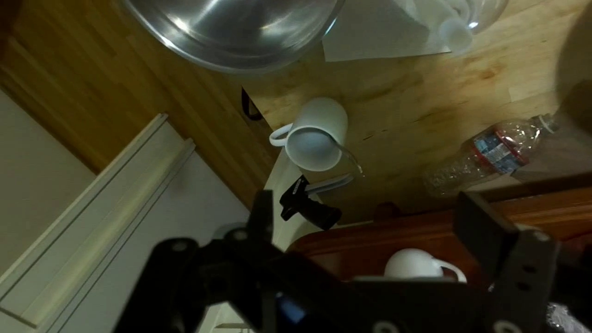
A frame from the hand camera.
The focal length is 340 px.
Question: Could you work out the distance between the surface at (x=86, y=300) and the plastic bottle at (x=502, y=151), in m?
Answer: 1.49 meters

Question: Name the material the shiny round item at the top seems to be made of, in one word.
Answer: Metal

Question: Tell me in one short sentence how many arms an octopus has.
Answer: An octopus has eight arms.

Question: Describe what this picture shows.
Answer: A robot gripper hangs over a wooden surface with a white mug, a labelled clear bottle and a shiny metal bowl or pan, with another white mug on a reddish-brown surface below.

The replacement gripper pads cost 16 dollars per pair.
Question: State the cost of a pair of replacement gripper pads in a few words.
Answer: 16 dollars per pair

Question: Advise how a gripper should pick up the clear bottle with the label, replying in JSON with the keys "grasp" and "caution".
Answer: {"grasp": "Close the jaws across the middle of the bottle's body", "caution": "Squeeze gently, since the thin walls can crumple"}

